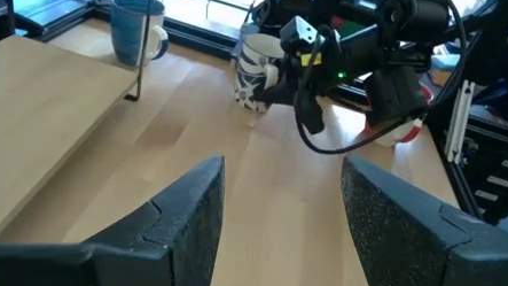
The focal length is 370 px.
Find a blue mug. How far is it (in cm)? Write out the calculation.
Position in the image: (127, 2)
Opposite edges: (111, 32), (162, 28)
Size in the image = √((162 - 111)² + (32 - 28)²) = 51 px
Actual size ≈ 8.7 cm
Distance = focal length × actual size / size in the image = 370 × 8.7 / 51 = 63.1 cm
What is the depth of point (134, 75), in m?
0.541
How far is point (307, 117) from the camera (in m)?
0.467
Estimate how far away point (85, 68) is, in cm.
52.2
